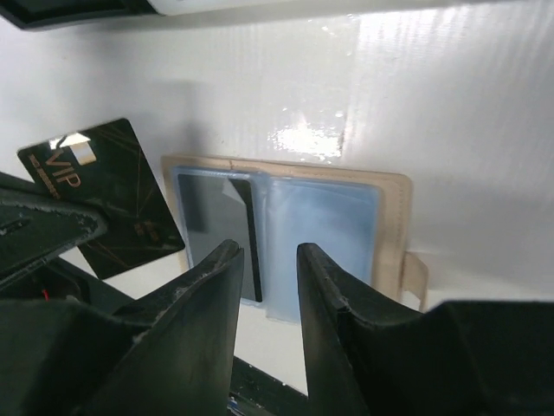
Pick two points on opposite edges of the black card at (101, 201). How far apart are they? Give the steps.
Real size ~ 8.2 cm
Edges: (72, 135), (132, 268)
Size in the image = sqrt((132 - 72)**2 + (268 - 135)**2) = 146 px
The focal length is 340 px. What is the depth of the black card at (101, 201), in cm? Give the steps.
Depth = focal length * real size / size in the image = 340 * 8.2 / 146 = 19.1 cm
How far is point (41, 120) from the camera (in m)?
0.29
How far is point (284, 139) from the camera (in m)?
0.18
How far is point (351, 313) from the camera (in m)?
0.07
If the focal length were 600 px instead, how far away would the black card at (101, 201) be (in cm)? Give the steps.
Depth = focal length * real size / size in the image = 600 * 8.2 / 146 = 33.7 cm
